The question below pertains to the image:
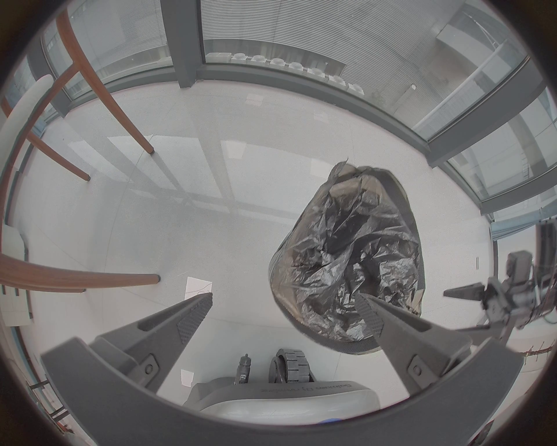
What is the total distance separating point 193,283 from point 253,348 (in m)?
0.237

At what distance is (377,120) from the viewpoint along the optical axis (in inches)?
23.86

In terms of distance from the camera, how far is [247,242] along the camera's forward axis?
398mm

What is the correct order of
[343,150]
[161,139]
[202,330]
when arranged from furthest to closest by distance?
[343,150]
[161,139]
[202,330]

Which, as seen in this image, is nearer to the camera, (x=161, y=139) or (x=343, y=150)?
(x=161, y=139)

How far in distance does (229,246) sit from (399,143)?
3.266 ft

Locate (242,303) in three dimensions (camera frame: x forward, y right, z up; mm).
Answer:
(355, -91, -208)

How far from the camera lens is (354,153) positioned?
1.785ft

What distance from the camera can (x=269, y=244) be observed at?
40.8 cm

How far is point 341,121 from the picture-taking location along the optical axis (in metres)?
0.579

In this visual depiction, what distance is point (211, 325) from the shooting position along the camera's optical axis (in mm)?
325

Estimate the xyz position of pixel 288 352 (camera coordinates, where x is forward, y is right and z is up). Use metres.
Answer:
(0.295, 0.026, -0.314)

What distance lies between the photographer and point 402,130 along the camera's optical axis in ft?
1.999

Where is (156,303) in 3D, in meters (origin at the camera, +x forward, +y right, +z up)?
(0.308, -0.330, -0.218)

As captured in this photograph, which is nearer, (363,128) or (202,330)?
(202,330)

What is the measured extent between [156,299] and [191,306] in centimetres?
40.6

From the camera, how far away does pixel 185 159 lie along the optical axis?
412 millimetres

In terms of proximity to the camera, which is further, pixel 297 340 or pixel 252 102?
pixel 252 102

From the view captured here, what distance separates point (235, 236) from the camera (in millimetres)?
396

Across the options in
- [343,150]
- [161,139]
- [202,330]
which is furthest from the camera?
[343,150]

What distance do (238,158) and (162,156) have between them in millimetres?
262

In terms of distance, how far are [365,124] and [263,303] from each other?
894 mm

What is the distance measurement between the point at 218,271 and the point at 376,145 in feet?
2.732
